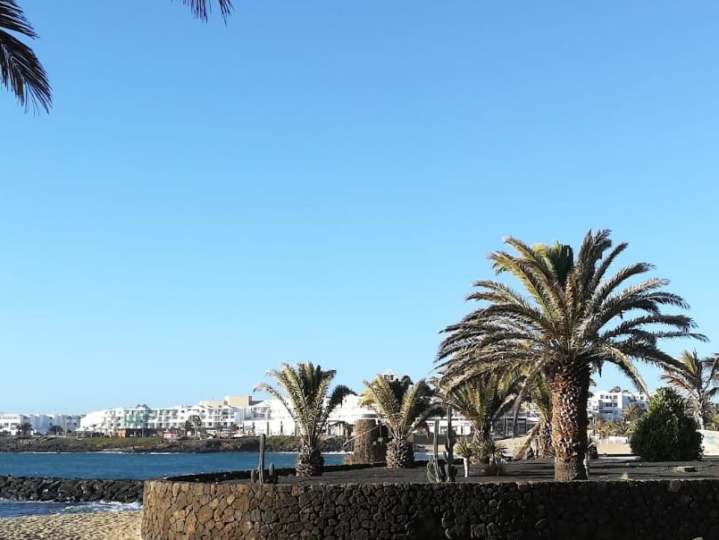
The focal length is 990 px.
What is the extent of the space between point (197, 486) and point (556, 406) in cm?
911

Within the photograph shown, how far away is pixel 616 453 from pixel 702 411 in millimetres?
6482

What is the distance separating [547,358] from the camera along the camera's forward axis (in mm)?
24646

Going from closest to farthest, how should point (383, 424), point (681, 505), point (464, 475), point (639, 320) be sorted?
point (681, 505) < point (639, 320) < point (464, 475) < point (383, 424)

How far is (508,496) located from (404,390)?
1946 cm

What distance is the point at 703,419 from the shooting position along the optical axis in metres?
57.1

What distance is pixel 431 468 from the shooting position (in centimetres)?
2922

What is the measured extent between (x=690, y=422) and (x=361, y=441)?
14055mm

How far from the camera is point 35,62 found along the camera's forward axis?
7.95 meters

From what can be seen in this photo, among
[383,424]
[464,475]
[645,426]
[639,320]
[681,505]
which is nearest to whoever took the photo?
[681,505]

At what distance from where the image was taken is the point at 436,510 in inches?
781

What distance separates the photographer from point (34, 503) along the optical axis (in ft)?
192

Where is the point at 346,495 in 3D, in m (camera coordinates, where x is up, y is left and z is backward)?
(-4.60, 0.25, -19.95)

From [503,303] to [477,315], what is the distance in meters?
0.73

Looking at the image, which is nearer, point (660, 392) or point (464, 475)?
point (464, 475)

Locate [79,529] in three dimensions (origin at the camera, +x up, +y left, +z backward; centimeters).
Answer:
(-889, 958, -3378)

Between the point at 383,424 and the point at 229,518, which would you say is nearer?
the point at 229,518

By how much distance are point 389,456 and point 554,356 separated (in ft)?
49.2

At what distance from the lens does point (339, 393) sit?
38289 millimetres

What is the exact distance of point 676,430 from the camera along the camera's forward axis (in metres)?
35.7

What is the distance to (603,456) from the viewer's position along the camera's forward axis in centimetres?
4545

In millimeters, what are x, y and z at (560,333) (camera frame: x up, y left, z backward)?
(-1578, -5010, -24506)
